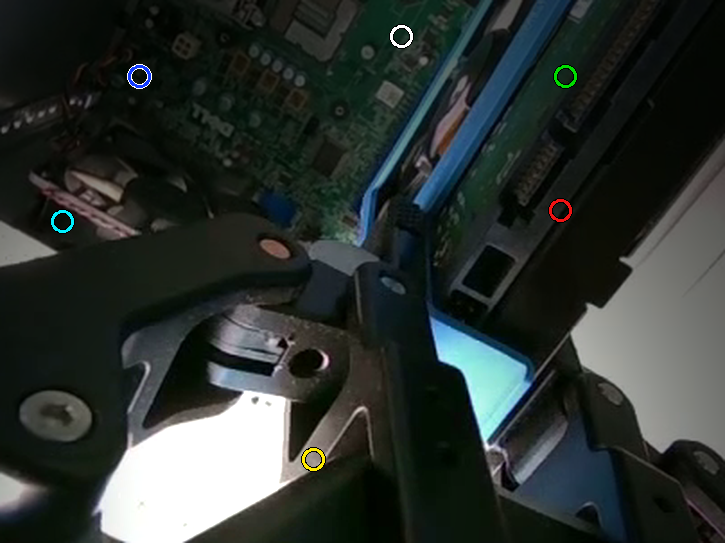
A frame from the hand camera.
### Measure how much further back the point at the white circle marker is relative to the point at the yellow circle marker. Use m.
0.297 meters.

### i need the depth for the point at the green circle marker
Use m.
0.122 meters.

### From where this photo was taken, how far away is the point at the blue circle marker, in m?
0.426 meters.

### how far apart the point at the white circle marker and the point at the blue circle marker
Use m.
0.152 meters.

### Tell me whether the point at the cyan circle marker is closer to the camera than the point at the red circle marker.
No.

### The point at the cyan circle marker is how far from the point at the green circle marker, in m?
0.249 meters.

